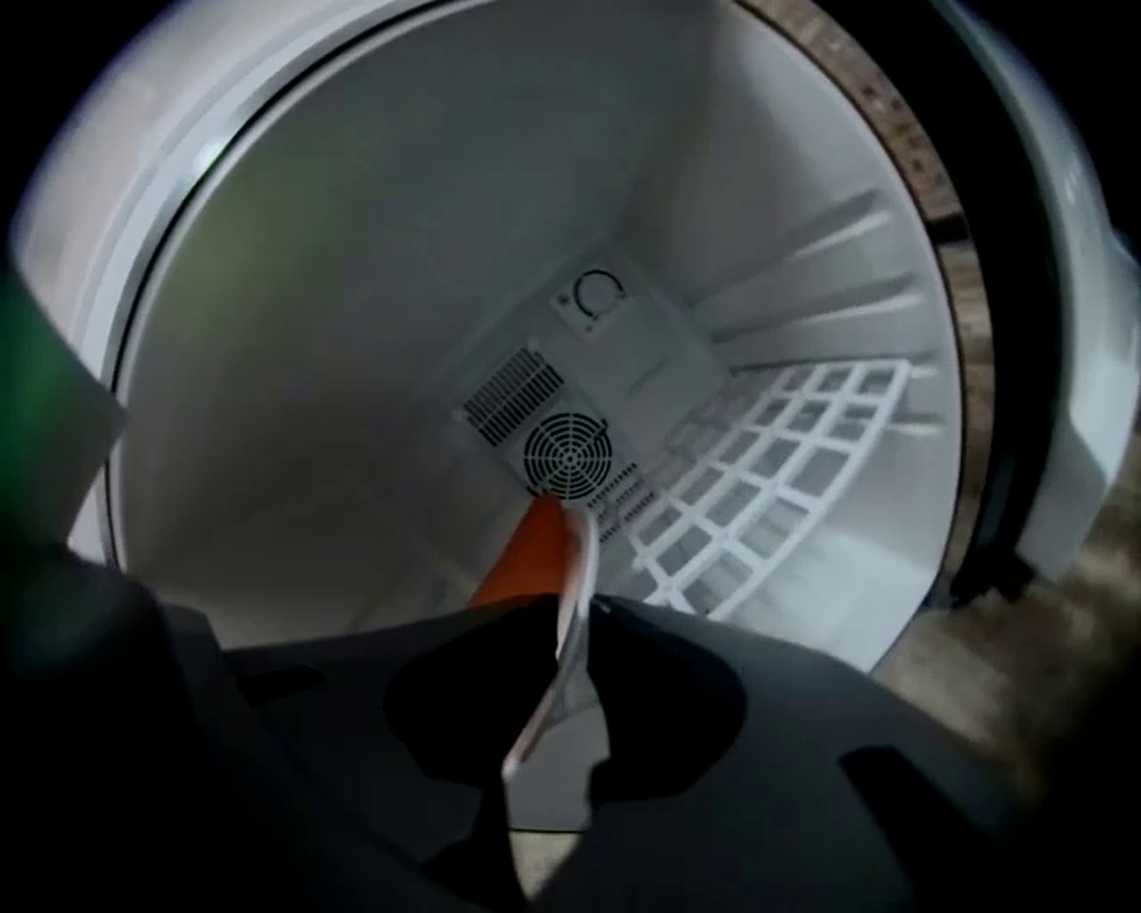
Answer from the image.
What is the distance between the camera and the round fan grille, in centimetres?
Answer: 23.8 centimetres.
How wide is the round fan grille from the gripper's point of view, in centimetres?
Answer: 8.0 centimetres.
